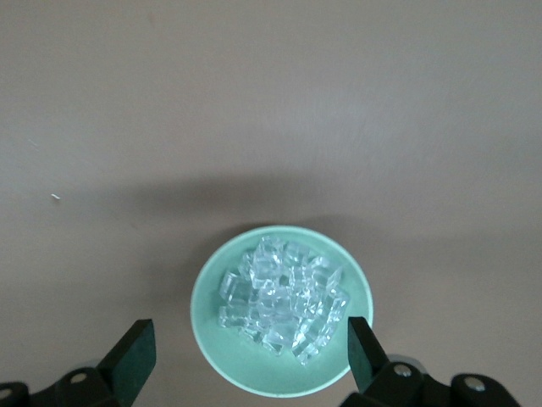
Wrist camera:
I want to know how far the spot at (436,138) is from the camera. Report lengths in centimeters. Approximately 27.1cm.
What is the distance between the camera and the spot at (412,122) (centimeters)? Approximately 27.0cm.
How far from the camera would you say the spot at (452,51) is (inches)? Approximately 10.3in.
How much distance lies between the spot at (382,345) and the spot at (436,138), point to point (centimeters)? Approximately 18.9cm.
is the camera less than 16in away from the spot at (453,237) Yes.
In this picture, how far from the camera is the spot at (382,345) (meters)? Approximately 0.297m.
